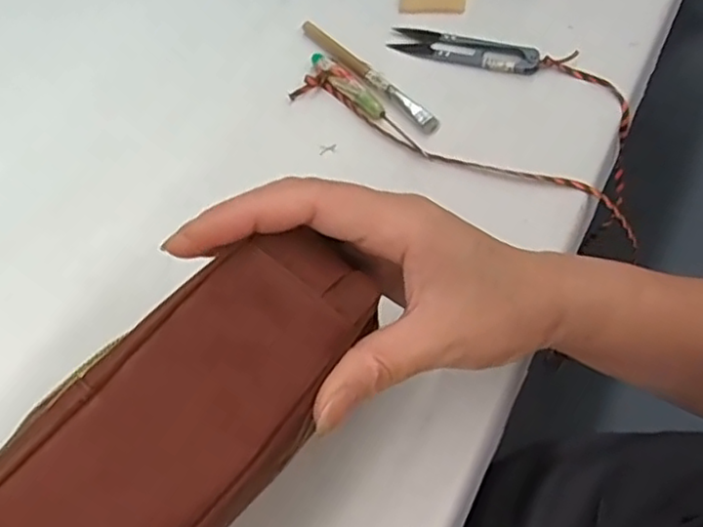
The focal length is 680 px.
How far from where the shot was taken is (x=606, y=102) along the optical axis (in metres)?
0.417

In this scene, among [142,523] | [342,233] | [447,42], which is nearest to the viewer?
[142,523]

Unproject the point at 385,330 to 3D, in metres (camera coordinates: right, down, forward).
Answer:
(0.013, 0.024, 0.251)

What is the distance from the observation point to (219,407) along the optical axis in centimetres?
23.8

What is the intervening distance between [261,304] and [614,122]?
29.0cm

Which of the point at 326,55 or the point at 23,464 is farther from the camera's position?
the point at 326,55

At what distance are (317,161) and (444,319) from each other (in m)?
0.199

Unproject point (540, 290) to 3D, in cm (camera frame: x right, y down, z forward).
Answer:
(7.4, 1.0, 26.3)

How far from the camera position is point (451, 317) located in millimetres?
250

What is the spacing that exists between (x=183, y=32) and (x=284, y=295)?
16.40 inches

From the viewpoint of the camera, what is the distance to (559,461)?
22.94 inches

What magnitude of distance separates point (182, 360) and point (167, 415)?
18mm

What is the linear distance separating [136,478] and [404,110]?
0.272 m

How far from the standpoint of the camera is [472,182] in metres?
0.398

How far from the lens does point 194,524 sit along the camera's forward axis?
0.750 feet

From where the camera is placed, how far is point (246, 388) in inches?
9.43

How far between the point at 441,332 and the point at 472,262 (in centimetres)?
2.8

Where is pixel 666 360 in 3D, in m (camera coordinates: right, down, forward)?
(0.145, 0.044, 0.307)

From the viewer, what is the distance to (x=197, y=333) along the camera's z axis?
24.2 cm

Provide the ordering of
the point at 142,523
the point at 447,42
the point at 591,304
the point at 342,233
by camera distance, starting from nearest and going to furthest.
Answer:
1. the point at 142,523
2. the point at 342,233
3. the point at 591,304
4. the point at 447,42

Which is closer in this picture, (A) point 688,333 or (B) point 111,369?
(B) point 111,369

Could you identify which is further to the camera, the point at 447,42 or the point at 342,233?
the point at 447,42

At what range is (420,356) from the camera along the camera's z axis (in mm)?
249
